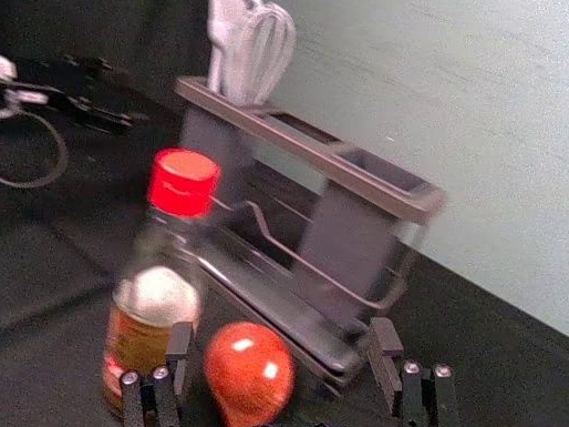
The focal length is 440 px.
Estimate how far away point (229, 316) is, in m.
0.369
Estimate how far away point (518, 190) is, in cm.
73.2
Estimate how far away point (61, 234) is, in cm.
40.6
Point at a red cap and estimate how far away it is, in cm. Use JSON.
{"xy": [184, 175], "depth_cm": 20.0}
